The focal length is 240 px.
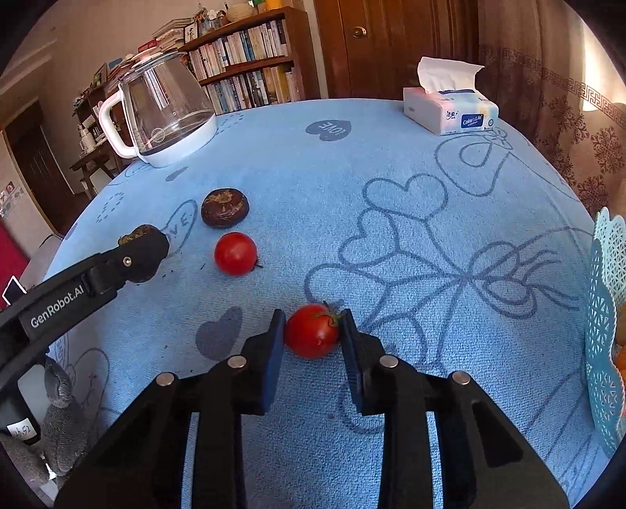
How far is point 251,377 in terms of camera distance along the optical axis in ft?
0.237

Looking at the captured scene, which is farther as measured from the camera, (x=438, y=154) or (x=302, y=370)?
(x=438, y=154)

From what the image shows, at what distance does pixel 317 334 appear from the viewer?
10.7 cm

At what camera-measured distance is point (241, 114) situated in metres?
0.392

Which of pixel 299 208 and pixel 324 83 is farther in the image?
pixel 324 83

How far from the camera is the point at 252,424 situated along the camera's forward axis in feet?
0.328

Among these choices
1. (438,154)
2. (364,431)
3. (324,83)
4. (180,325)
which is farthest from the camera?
(324,83)

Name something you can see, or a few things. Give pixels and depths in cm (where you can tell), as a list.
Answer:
- pale blue lattice basket (605, 313)
- loose tomato (235, 253): 14.6 cm

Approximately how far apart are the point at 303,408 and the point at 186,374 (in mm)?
75

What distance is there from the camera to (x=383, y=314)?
0.128m

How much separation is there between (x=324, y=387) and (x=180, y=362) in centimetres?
9.2

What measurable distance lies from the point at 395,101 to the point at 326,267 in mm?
359

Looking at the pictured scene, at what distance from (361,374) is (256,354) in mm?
39

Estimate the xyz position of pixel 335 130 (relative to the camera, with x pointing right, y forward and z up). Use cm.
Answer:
(3.3, 28.2, 16.4)

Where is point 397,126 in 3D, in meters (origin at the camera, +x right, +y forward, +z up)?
(0.116, 0.272, 0.174)

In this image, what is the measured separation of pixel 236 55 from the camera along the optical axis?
0.875 m

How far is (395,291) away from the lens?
135mm

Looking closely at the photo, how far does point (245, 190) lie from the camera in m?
0.223
